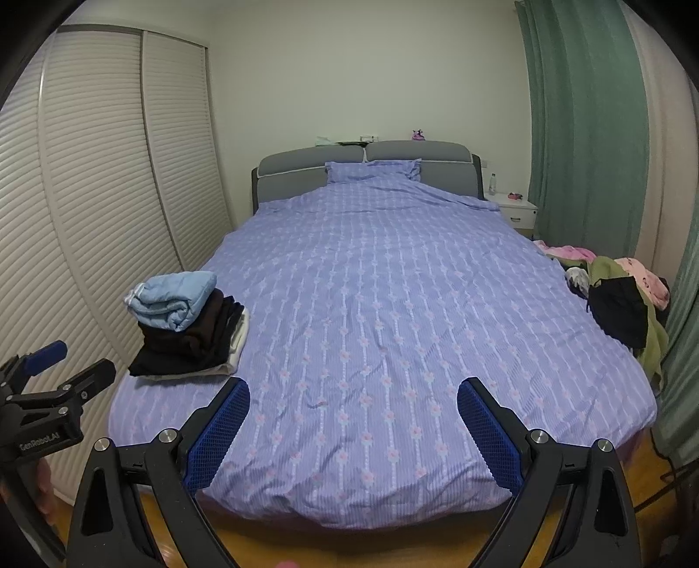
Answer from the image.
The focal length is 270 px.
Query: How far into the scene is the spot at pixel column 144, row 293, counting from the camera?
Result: 54.5 centimeters.
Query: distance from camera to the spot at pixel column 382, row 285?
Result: 86.6 centimeters.
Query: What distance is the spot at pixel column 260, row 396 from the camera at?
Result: 56.6 centimeters.
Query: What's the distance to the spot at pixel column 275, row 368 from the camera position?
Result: 62.8 centimeters.
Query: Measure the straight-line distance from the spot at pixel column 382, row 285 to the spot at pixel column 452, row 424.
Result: 49.9 centimeters.
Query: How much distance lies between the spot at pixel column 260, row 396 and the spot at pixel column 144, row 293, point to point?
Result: 40.2 centimeters.
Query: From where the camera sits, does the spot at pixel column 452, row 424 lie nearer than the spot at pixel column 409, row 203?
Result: Yes.
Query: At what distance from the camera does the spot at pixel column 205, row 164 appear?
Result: 180.4 centimeters.
